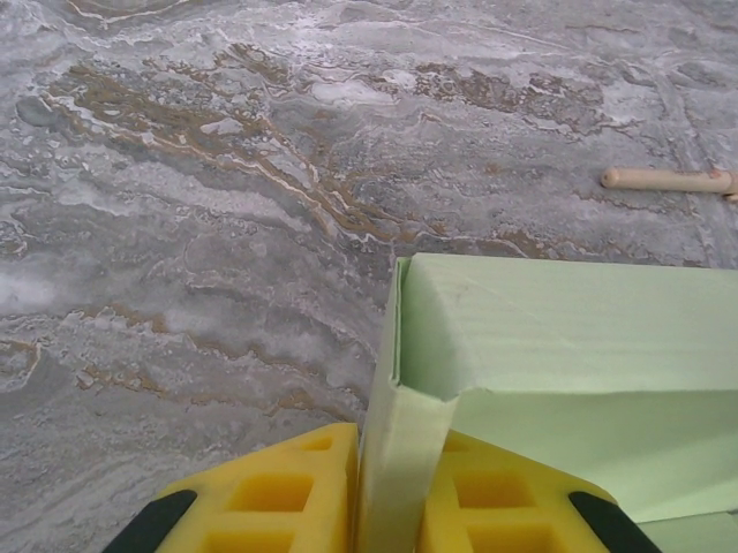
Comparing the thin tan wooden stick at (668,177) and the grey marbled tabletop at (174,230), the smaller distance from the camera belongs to the grey marbled tabletop.
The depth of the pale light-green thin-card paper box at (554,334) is 7 cm.
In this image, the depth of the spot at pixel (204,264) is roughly 16 cm.
